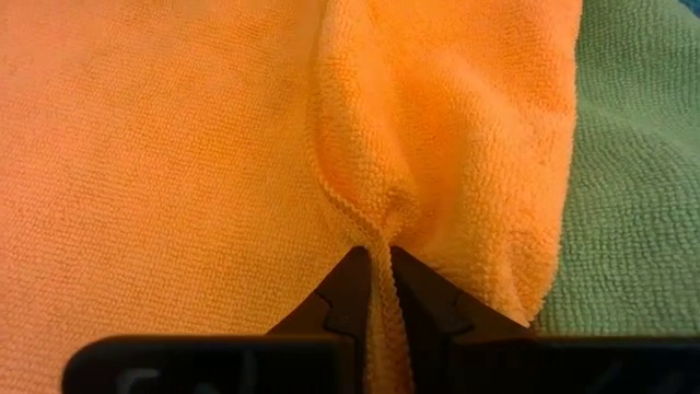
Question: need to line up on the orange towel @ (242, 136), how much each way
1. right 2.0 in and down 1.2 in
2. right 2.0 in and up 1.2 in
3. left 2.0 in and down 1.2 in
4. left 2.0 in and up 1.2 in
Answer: 4.

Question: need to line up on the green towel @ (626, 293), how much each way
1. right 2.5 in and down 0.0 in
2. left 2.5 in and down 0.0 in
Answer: 1.

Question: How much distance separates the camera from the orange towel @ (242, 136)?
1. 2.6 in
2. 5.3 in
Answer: 2.

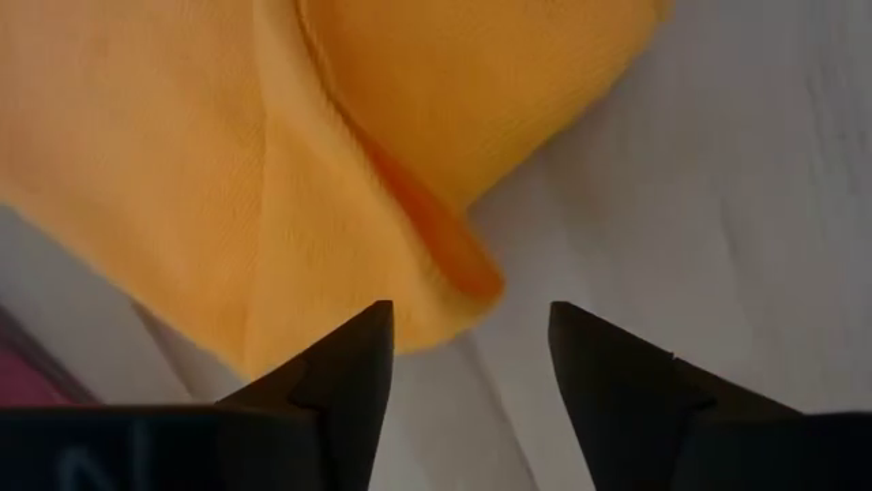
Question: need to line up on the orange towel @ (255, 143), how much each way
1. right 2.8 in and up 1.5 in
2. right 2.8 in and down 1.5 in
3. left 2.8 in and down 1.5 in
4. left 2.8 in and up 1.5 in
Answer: 4.

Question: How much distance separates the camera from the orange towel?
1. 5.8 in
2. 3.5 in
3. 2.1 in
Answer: 1.

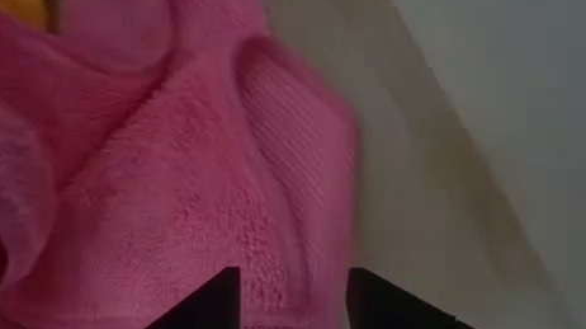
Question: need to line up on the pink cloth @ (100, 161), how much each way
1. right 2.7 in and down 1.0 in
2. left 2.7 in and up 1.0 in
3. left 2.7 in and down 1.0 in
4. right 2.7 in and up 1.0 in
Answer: 2.

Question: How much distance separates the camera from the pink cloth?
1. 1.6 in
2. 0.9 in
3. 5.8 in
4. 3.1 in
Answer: 3.

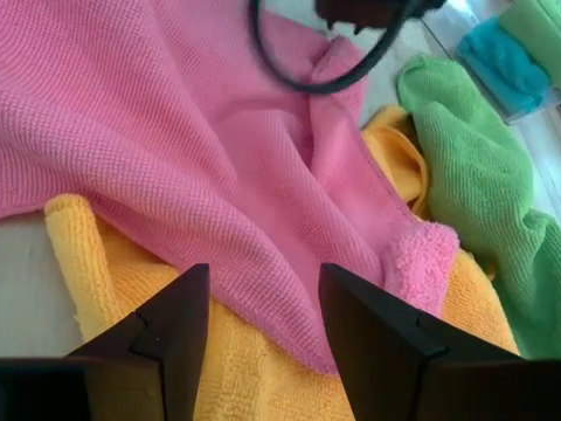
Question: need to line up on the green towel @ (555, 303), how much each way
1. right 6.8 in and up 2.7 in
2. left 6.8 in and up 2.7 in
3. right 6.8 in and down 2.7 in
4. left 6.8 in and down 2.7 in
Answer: 3.

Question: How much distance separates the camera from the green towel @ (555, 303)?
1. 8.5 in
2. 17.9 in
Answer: 1.

